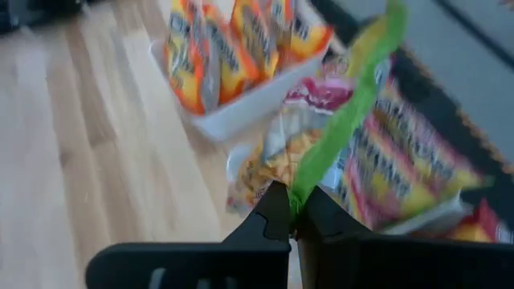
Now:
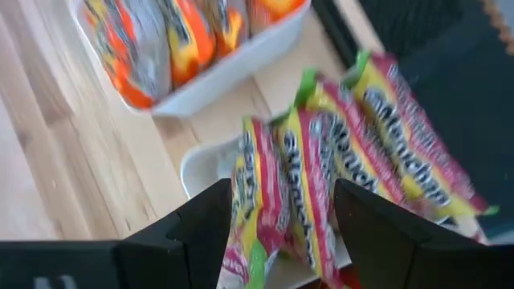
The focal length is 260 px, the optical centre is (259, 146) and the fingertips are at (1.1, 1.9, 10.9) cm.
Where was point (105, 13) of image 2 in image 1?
[182, 43]
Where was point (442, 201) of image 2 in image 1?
[449, 177]
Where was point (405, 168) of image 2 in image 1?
[416, 153]
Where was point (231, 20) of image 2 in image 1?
[271, 57]
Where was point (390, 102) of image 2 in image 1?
[397, 102]
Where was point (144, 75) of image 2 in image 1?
[207, 87]
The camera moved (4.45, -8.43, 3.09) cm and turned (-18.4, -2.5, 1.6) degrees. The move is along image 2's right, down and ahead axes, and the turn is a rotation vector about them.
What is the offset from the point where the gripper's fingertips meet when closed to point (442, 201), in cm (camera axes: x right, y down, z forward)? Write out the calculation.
Match in image 1: (449, 177)
Lens distortion: small
With the camera's turn undone = (449, 177) rotated by (18.4, 2.5, -1.6) degrees = (470, 86)
Disparity in y = 86 - 201 = -115 px
Pixels from centre = 86 - 146 = -60 px
Depth = (focal length * move down - pixels from centre * move ahead) / disparity = (260 * (-8.43) - (-60) * 3.09) / (-115) = (-2191.8 - (-185.4)) / (-115) = -2006.4 / (-115) = 17.4 cm
Right of the camera: about 12.4 cm
Down from the camera: about 3.7 cm
From the fingertips = (right, down, depth) - fingertips = (12.4, 3.7, 17.4) - (1.1, 1.9, 10.9) = (11.3, 1.8, 6.5) cm
If I closed now, would that point be between the fingertips? no
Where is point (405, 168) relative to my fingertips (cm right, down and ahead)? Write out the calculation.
Match in image 1: (416, 153)
Lens distortion: small
With the camera's turn undone = (416, 153) rotated by (18.4, 2.5, -1.6) degrees = (439, 61)
Disparity in y = 61 - 168 = -107 px
Pixels from centre = 61 - 146 = -85 px
Depth = (focal length * move down - pixels from centre * move ahead) / disparity = (260 * (-8.43) - (-85) * 3.09) / (-107) = (-2191.8 - (-262.65)) / (-107) = -1929.15 / (-107) = 18.0 cm
Right of the camera = (x - centre x) * depth / focal length = (405 - 259) * 18.0 / 260 = 10.1 cm
Down from the camera = (y - centre y) * depth / focal length = (168 - 146) * 18.0 / 260 = 1.5 cm
From the fingertips = (right, down, depth) - fingertips = (10.1, 1.5, 18.0) - (1.1, 1.9, 10.9) = (9.0, -0.4, 7.1) cm
If I closed now, would that point be between the fingertips? no
